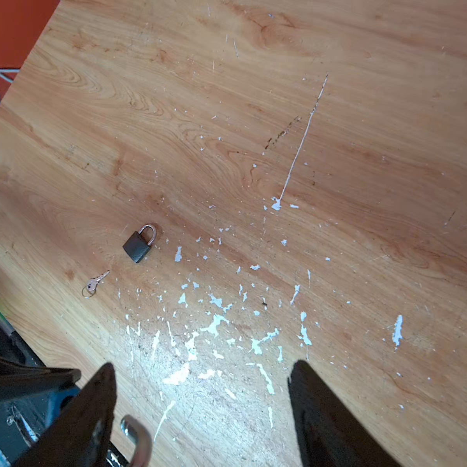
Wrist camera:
> Say whether the dark padlock @ 138,244 is less than 20 centimetres from the pincer tips.
No.
> How far is the small key @ 95,283 beyond where the jaws currently end, along the gripper axis (cm)? Just the number.
24.3
> How far is the small key @ 95,283 laterally from where the fingertips are (cm)?
left 15.4
